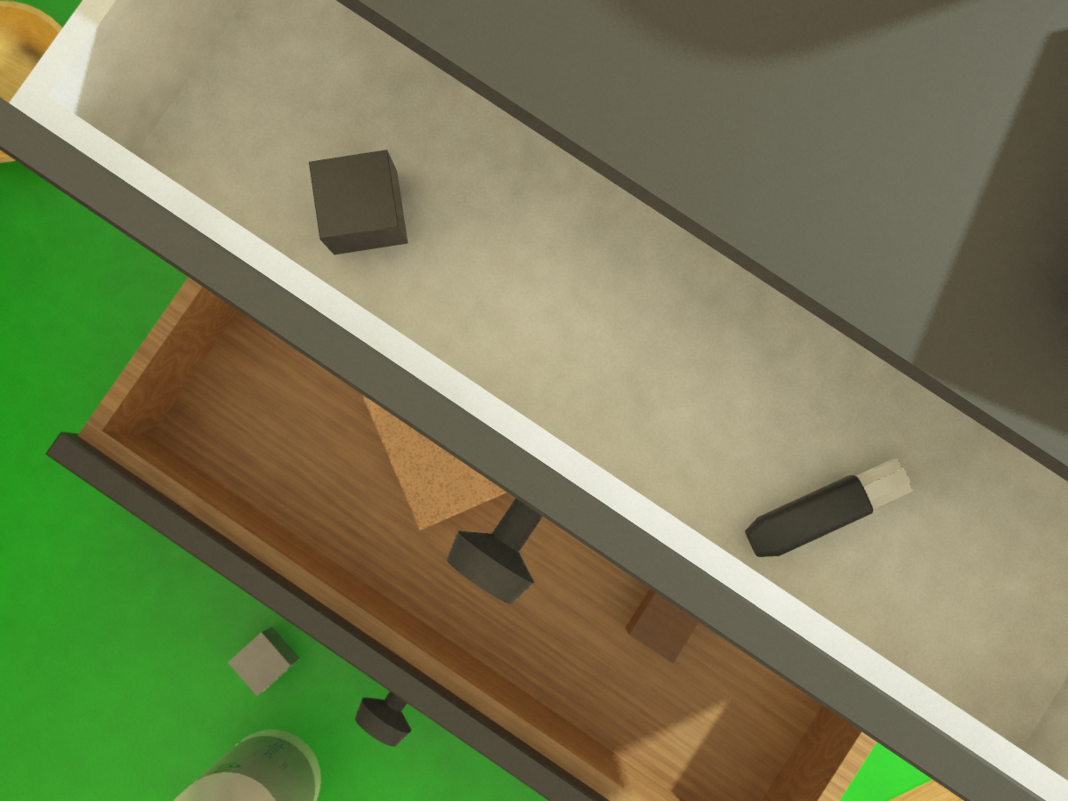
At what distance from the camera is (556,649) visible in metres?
0.569

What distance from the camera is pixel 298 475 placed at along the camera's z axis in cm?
57.5

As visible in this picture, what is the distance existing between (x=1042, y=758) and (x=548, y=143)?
258 mm

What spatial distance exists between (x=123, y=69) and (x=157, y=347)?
0.621ft

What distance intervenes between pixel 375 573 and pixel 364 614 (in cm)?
6.7

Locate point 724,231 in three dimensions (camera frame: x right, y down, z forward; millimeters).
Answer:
(49, -43, 287)

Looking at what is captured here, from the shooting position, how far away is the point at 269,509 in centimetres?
57.4

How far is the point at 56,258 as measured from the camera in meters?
0.600

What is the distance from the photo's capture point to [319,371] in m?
0.579

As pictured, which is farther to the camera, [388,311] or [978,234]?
[388,311]

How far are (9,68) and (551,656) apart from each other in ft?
1.400

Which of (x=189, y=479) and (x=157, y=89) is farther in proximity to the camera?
(x=189, y=479)

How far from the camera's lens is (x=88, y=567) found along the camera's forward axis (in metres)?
0.588

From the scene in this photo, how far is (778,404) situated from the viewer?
0.380 m

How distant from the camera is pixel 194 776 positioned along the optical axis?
0.580 meters

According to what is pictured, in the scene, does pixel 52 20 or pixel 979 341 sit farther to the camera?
pixel 52 20

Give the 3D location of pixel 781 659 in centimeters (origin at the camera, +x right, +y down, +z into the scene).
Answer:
(6.5, 6.8, 29.4)

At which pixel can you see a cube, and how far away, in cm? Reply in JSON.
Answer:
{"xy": [661, 626], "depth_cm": 54.4}
